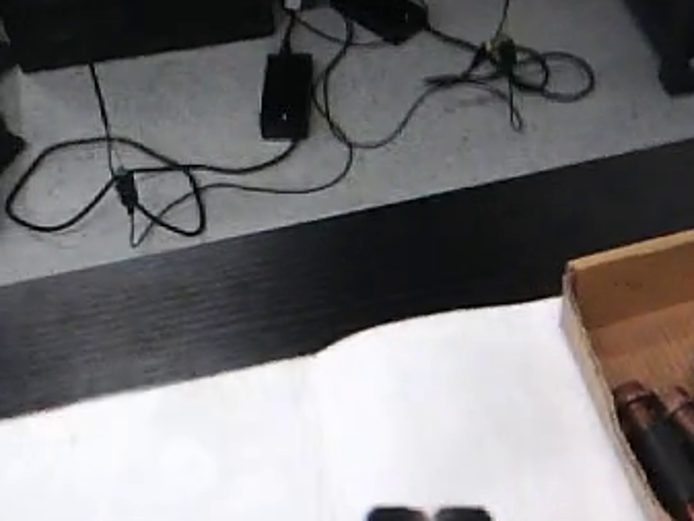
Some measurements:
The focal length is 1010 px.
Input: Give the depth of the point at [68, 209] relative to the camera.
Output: 1571 millimetres
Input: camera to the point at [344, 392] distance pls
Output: 414 millimetres
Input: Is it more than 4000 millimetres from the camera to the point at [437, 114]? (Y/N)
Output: N
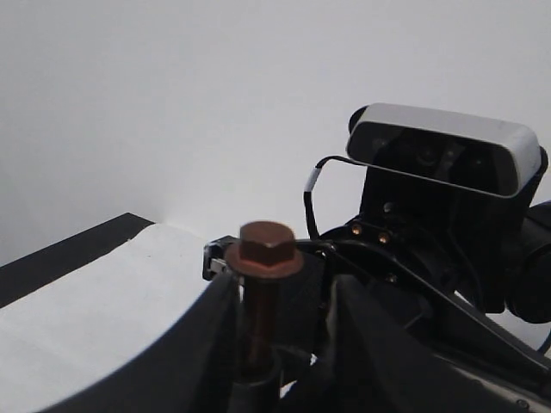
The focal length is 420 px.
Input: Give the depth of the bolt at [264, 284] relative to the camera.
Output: 108 millimetres
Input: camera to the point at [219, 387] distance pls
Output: 103 millimetres
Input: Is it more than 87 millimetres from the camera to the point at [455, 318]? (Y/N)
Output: Y
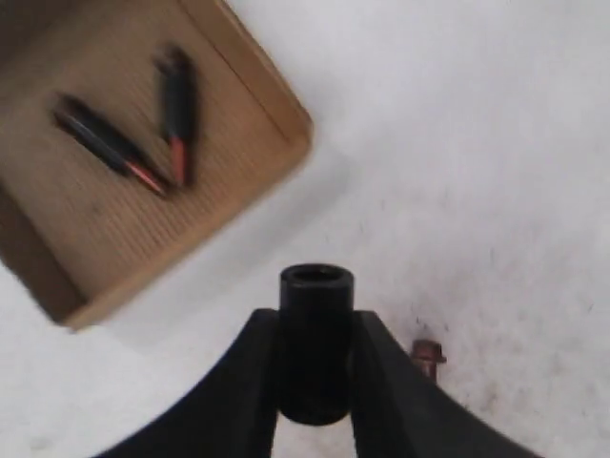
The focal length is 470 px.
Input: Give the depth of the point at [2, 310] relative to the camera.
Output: 218 millimetres
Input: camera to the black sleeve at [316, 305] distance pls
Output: 101 millimetres
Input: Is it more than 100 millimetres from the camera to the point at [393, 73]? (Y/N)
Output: Y
